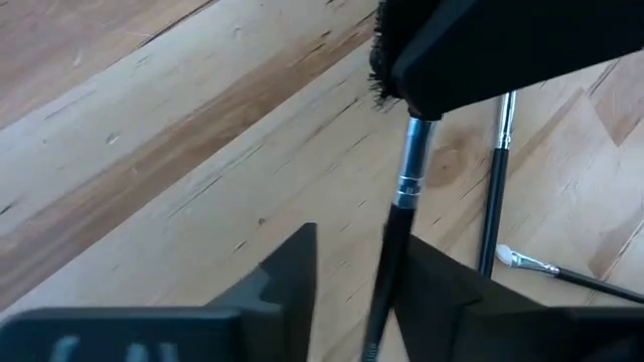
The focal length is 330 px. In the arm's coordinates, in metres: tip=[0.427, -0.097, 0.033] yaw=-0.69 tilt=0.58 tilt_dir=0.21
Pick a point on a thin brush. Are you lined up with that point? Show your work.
Thin brush: pixel (499, 181)
Spot straight below the gripper: (329, 236)
Offset right in the image: about 0.083 m
Offset up in the image: about 0.025 m
Image right, in the arm's axes = (cos(yaw), sin(yaw)) = (cos(-0.69), sin(-0.69)) = (0.771, -0.637)
Image up, in the arm's axes = (-sin(yaw), cos(yaw)) = (0.637, 0.771)
Move = offset right * image right + offset up * image up = 0.083 * (0.771, -0.637) + 0.025 * (0.637, 0.771) = (0.080, -0.034) m
Goal = tip + move = (0.427, -0.097) + (0.080, -0.034) = (0.507, -0.131) m
Distance to move = sqrt(0.080^2 + (-0.034)^2) = 0.087 m
Lined up (within 0.02 m)? 0.087 >= 0.02, so no
